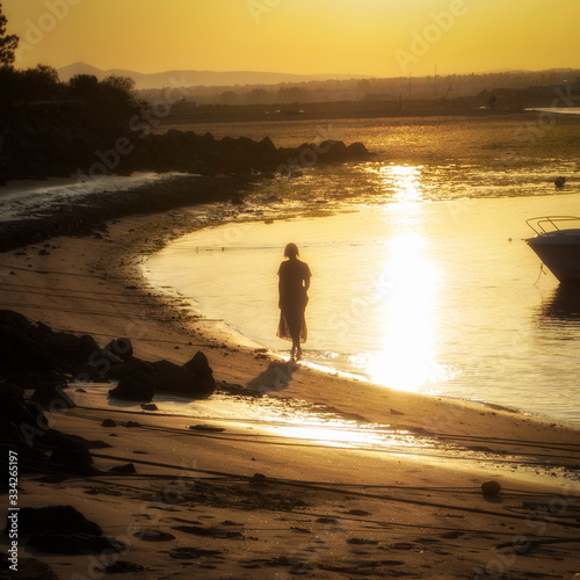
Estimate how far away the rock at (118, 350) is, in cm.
1112.1
